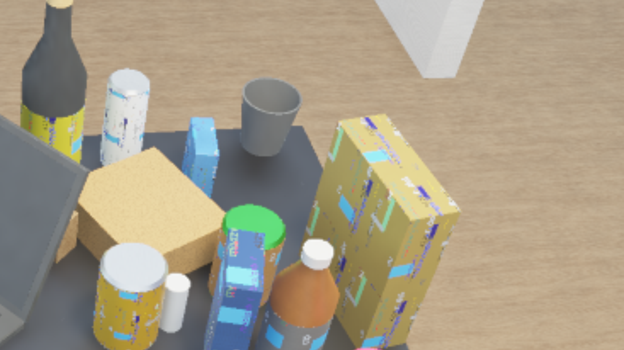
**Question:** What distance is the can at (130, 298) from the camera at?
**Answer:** About 1.13 meters

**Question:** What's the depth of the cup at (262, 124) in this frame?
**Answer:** About 1.47 meters

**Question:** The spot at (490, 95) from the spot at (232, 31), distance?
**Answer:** About 0.68 meters

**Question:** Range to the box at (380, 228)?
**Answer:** About 1.19 meters

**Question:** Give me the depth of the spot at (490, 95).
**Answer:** About 2.89 meters

